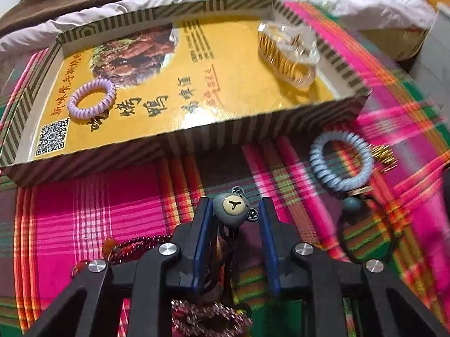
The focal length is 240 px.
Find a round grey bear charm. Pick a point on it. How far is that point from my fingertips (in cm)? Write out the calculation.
Where the fingertips would meet: pixel (236, 204), depth ≈ 13.1 cm
Round grey bear charm: pixel (230, 207), depth ≈ 11.6 cm
Forward = object depth - fingertip depth = 11.6 - 13.1 = -1.5 cm
Right of the fingertips ≈ -0.3 cm
Down from the fingertips ≈ -0.2 cm
Distance = √(forward² + right² + down²) = √((-1.5)² + (-0.3)² + (-0.2)²) = 1.5 cm
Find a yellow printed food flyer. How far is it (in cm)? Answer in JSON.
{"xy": [187, 74], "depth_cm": 22.6}
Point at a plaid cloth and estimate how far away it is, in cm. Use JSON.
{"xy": [78, 209], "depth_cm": 14.1}
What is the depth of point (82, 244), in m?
0.126
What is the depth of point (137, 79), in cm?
21.9
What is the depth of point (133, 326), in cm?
4.3
